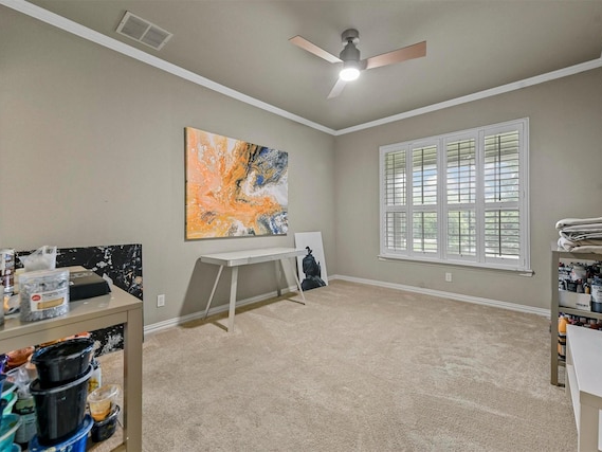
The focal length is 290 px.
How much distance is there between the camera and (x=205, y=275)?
324cm

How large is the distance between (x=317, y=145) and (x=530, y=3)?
3.05 metres

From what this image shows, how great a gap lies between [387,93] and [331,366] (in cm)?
315

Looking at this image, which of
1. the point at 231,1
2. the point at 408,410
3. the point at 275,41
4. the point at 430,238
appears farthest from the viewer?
the point at 430,238

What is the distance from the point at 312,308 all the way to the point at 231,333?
1.10 metres

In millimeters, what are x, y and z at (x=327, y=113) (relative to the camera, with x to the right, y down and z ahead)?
(397, -1666, 4239)

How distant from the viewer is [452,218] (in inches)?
150

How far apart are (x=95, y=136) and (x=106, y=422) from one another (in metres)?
2.23

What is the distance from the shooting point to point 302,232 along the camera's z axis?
4.46 metres

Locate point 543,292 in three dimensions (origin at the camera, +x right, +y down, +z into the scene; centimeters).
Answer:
(271, 75, 316)

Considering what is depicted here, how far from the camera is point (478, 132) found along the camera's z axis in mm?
3574

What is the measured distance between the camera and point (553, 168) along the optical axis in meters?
3.10

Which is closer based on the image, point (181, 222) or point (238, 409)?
point (238, 409)

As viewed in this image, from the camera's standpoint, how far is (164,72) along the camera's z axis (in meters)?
2.85

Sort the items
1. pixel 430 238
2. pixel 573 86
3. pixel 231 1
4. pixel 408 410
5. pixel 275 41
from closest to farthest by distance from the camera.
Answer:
pixel 408 410 → pixel 231 1 → pixel 275 41 → pixel 573 86 → pixel 430 238

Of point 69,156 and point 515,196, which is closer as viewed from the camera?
point 69,156

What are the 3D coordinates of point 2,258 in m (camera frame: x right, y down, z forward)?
(-1.05, 0.12, 1.01)

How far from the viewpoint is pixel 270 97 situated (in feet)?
12.0

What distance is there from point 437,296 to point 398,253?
82 cm

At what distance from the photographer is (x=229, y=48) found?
8.55ft

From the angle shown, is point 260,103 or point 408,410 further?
point 260,103

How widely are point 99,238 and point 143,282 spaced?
551 mm

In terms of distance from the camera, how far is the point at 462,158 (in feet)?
12.2
